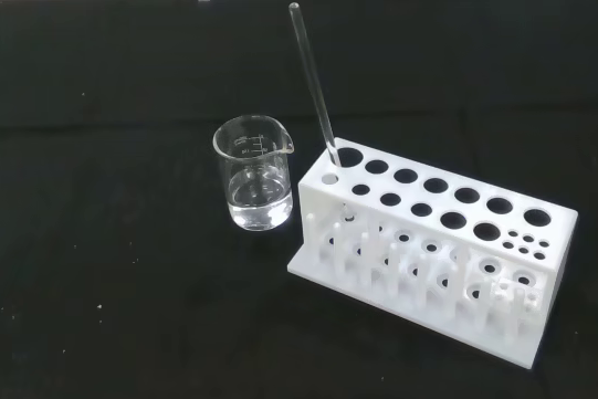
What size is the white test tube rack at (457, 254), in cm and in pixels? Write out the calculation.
Actual size ~ 23.1 cm
Opposite edges: (301, 209), (556, 291)
Size in pixels = sqrt((556 - 301)**2 + (291 - 209)**2) = 268 px
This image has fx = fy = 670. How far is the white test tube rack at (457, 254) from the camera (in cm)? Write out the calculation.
Depth = focal length * actual size / size in pixels = 670 * 23.1 / 268 = 57.8 cm
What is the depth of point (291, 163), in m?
0.750
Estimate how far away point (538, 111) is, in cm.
80.9
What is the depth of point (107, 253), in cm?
65.7
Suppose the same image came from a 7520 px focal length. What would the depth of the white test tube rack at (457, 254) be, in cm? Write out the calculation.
Depth = focal length * actual size / size in pixels = 7520 * 23.1 / 268 = 648.2 cm
